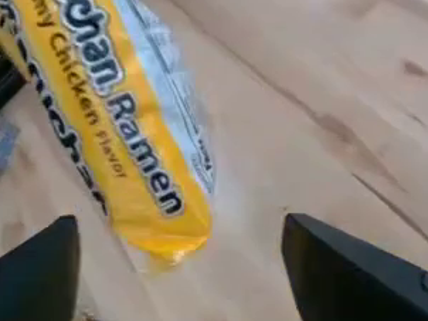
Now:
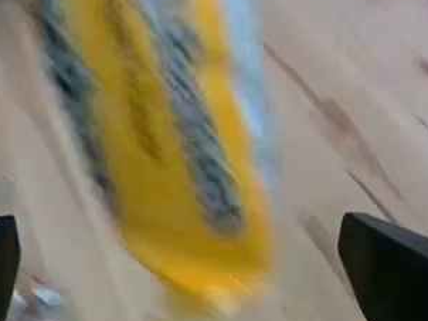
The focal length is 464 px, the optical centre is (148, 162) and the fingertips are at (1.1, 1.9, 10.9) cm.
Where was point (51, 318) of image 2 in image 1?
out of view
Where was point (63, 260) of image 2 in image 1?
[111, 298]
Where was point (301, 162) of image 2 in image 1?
[308, 174]
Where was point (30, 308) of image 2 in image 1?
out of view
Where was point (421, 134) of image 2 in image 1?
[416, 129]
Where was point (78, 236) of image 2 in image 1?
[122, 275]
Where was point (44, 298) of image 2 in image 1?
out of view
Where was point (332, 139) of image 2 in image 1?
[332, 148]
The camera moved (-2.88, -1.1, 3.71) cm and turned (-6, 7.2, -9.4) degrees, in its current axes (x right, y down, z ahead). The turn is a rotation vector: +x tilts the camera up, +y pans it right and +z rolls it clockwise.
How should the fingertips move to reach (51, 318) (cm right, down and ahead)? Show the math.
In image 1: out of view, so can't triangulate
Estimated depth ≈ 30.1 cm
Right of the camera = (x - centre x) · depth / focal length = (51 - 148) · 30.1 / 464 = -6.3 cm
Down from the camera = (y - centre y) · depth / focal length = (318 - 162) · 30.1 / 464 = 10.1 cm
From the fingertips = (right, down, depth) - fingertips = (-6.3, 10.1, 30.1) - (1.1, 1.9, 10.9) = (-7.4, 8.2, 19.2) cm
Would the fingertips close on that exact spot? no
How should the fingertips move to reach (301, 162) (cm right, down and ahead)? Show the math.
In image 1: (308, 174)
Lens distortion: small
Without the rotation = (308, 174) rotated by (6, -7.2, 9.4) degrees = (245, 146)
Shift in x = 245 - 301 = -56 px
Pixels from centre = 245 - 148 = 97 px
Depth = (focal length · move right - pixels from centre · move ahead) / shift = (464 · (-2.88) - 97 · 3.71) / (-56) = (-1336.32 - 359.87) / (-56) = -1696.19 / (-56) = 30.3 cm
Right of the camera = (x - centre x) · depth / focal length = (301 - 148) · 30.3 / 464 = 10.0 cm
Down from the camera = (y - centre y) · depth / focal length = (162 - 162) · 30.3 / 464 = 0.0 cm
From the fingertips = (right, down, depth) - fingertips = (10.0, 0.0, 30.3) - (1.1, 1.9, 10.9) = (8.9, -1.9, 19.4) cm
Would the fingertips close on that exact spot? no
